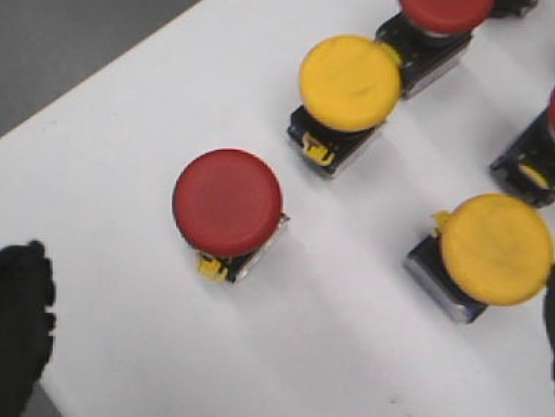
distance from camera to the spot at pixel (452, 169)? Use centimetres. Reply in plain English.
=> Along the camera's viewing axis, the spot at pixel (452, 169) is 33.2 cm out.
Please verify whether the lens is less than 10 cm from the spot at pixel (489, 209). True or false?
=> false
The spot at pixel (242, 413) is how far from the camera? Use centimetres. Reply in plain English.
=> The range from the camera to the spot at pixel (242, 413) is 31.0 cm.
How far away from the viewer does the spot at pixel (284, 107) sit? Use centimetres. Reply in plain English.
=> The estimated depth of the spot at pixel (284, 107) from the camera is 33.8 cm.
